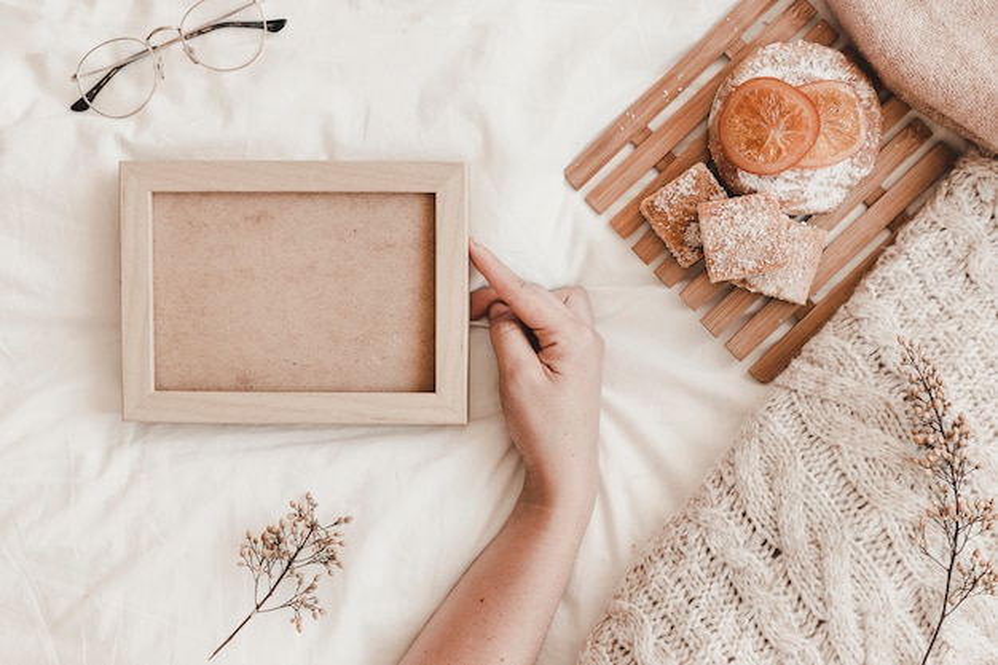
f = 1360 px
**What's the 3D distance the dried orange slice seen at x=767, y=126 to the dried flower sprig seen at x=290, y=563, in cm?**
I get 39.8 centimeters.

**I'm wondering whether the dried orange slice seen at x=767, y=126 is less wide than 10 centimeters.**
Yes

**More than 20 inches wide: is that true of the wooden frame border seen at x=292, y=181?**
No

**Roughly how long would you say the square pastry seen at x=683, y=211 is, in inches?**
It measures roughly 2.5 inches.

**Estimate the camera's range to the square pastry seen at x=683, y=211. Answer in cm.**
That's 85.3 centimeters.

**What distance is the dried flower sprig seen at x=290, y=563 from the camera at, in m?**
Somewhere near 0.847 meters.

